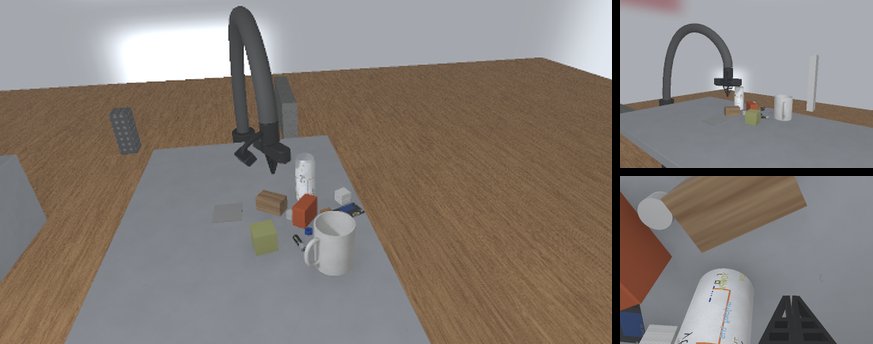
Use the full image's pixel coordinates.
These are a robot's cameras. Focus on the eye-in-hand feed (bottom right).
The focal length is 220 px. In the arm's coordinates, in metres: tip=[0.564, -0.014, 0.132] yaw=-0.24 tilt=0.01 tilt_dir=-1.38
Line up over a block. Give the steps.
Block: pixel (736, 194)
Where the gripper would land: (780, 219)
Gap right in the picture ≈ -0.028 m
Gap up in the picture ≈ 0.034 m
Picture right, in the arm's axes = (cos(yaw), sin(yaw)) = (cos(-0.24), sin(-0.24)) = (0.971, -0.238)
Picture up, in the arm's axes = (-sin(yaw), cos(yaw)) = (0.238, 0.971)
Move = gap right × picture right + gap up × picture up = -0.028 × (0.971, -0.238) + 0.034 × (0.238, 0.971) = (-0.019, 0.040) m
New position = tip + move = (0.564, -0.014) + (-0.019, 0.040) = (0.545, 0.026) m
Distance to move = √((-0.019)² + 0.040²) = 0.044 m
Lined up already (within 0.02 m)? 0.044 ≥ 0.02, so no
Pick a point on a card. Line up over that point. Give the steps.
Card: pixel (621, 325)
Where the gripper would land: (780, 219)
Gap right in the picture ≈ -0.174 m
Gap up in the picture ≈ -0.128 m
Picture right, in the arm's axes = (cos(yaw), sin(yaw)) = (cos(-0.24), sin(-0.24)) = (0.971, -0.238)
Picture up, in the arm's axes = (-sin(yaw), cos(yaw)) = (0.238, 0.971)
Move = gap right × picture right + gap up × picture up = -0.174 × (0.971, -0.238) + (-0.128) × (0.238, 0.971) = (-0.199, -0.083) m
New position = tip + move = (0.564, -0.014) + (-0.199, -0.083) = (0.365, -0.097) m
Distance to move = √((-0.199)² + (-0.083)²) = 0.216 m
Lined up already (within 0.02 m)? 0.216 ≥ 0.02, so no
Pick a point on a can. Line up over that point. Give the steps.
Can: pixel (716, 325)
Where the gripper would land: (780, 219)
Gap right in the picture ≈ -0.044 m
Gap up in the picture ≈ -0.046 m
Picture right, in the arm's axes = (cos(yaw), sin(yaw)) = (cos(-0.24), sin(-0.24)) = (0.971, -0.238)
Picture up, in the arm's axes = (-sin(yaw), cos(yaw)) = (0.238, 0.971)
Move = gap right × picture right + gap up × picture up = -0.044 × (0.971, -0.238) + (-0.046) × (0.238, 0.971) = (-0.054, -0.034) m
New position = tip + move = (0.564, -0.014) + (-0.054, -0.034) = (0.510, -0.048) m
Distance to move = √((-0.054)² + (-0.034)²) = 0.064 m
Lined up already (within 0.02 m)? 0.064 ≥ 0.02, so no
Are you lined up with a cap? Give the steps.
Cap: pixel (655, 212)
Where the gripper would land: (780, 219)
Gap right in the picture ≈ -0.092 m
Gap up in the picture ≈ 0.014 m
Picture right, in the arm's axes = (cos(yaw), sin(yaw)) = (cos(-0.24), sin(-0.24)) = (0.971, -0.238)
Picture up, in the arm's axes = (-sin(yaw), cos(yaw)) = (0.238, 0.971)
Move = gap right × picture right + gap up × picture up = -0.092 × (0.971, -0.238) + 0.014 × (0.238, 0.971) = (-0.086, 0.035) m
New position = tip + move = (0.564, -0.014) + (-0.086, 0.035) = (0.478, 0.021) m
Distance to move = √((-0.086)² + 0.035²) = 0.093 m
Lined up (within 0.02 m)? 0.093 ≥ 0.02, so no
